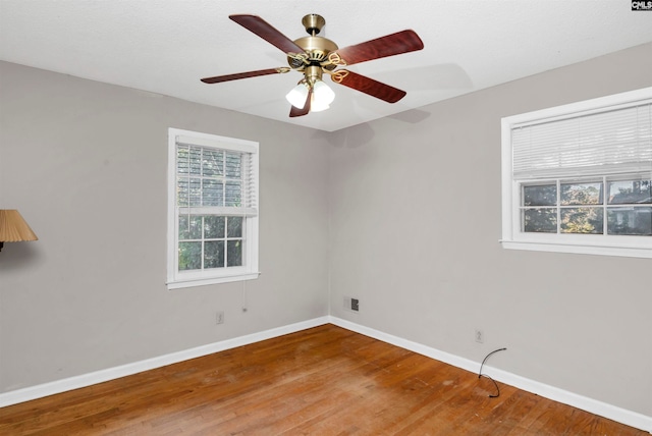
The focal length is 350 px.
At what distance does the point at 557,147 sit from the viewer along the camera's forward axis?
281 cm

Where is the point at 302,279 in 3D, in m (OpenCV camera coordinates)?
(-0.30, 0.78, 4.48)

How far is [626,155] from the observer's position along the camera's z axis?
2.49 metres

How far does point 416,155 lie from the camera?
148 inches

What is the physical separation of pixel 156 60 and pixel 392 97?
1.80m

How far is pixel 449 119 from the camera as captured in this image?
3.46 m

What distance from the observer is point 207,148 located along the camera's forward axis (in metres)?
3.75

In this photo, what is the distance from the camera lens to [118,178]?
124 inches

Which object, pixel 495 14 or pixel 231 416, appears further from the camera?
pixel 231 416

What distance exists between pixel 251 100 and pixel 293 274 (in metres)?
2.10

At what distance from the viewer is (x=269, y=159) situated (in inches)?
165

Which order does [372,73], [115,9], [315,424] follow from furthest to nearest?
[372,73] → [315,424] → [115,9]

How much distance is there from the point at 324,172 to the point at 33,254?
10.3 ft

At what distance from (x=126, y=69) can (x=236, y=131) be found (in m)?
1.26

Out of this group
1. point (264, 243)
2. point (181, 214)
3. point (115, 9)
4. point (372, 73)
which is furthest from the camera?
point (264, 243)

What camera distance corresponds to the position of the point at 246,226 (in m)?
4.10

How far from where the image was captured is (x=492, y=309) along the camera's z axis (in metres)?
3.13

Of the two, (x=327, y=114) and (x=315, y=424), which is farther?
(x=327, y=114)

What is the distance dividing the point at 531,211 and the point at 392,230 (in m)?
1.41

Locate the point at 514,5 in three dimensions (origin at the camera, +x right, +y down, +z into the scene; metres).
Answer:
(1.05, -1.19, 1.98)

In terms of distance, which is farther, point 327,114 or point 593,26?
point 327,114

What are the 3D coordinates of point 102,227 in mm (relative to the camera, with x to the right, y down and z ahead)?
(-1940, 84, 3074)

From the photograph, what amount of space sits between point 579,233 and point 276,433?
8.74ft
